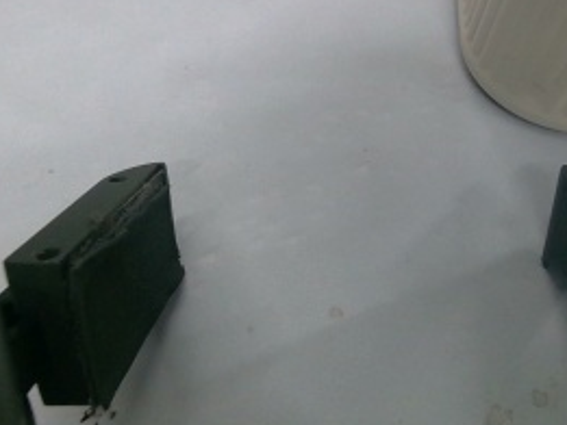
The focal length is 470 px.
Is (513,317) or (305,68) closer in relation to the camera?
(513,317)

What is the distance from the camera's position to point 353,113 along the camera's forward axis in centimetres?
12.1

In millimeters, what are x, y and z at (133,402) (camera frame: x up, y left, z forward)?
(-38, 30, 98)

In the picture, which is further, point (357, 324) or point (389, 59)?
point (389, 59)

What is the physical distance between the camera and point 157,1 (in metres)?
0.141

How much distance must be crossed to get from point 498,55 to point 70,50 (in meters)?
0.114

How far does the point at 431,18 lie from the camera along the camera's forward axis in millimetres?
132

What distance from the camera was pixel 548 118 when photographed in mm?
111

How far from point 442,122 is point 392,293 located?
1.87 inches

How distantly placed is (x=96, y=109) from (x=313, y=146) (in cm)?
5.8

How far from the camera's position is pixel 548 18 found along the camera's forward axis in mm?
90

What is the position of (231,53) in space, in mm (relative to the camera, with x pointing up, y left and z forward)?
(44, 14, 132)

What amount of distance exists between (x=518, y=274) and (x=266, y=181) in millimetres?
62

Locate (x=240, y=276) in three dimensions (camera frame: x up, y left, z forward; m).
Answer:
(-0.014, 0.009, 0.107)

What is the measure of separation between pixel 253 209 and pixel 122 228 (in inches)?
1.60

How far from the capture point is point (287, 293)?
104 millimetres

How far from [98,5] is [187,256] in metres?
0.084

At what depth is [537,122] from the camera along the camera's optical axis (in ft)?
0.371

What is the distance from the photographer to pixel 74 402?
0.071 meters

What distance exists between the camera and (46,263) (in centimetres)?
6.4
